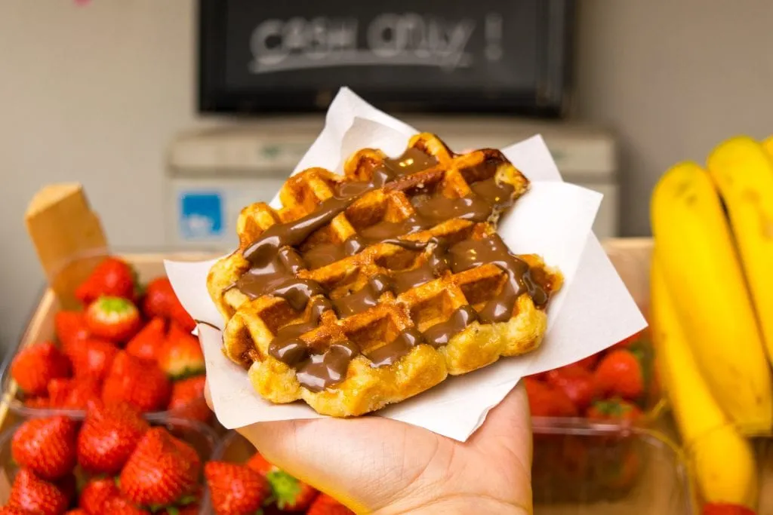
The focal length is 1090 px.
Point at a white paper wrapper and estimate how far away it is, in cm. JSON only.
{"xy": [521, 227], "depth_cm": 51.6}
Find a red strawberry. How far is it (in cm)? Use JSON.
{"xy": [163, 470], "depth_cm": 49.7}
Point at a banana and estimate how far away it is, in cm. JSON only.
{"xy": [699, 410], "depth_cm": 53.2}
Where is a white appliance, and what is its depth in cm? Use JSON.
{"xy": [284, 140], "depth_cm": 84.2}
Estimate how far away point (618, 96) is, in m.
0.921
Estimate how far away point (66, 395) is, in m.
0.550
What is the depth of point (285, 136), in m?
0.848
